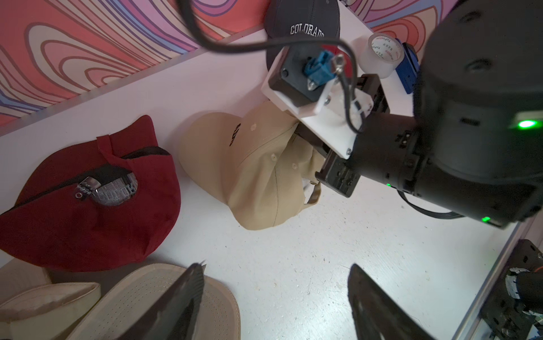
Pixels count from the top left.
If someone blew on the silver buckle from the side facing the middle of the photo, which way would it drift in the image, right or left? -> Left
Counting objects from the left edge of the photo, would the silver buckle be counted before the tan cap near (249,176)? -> Yes
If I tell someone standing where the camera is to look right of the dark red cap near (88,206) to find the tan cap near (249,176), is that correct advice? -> Yes
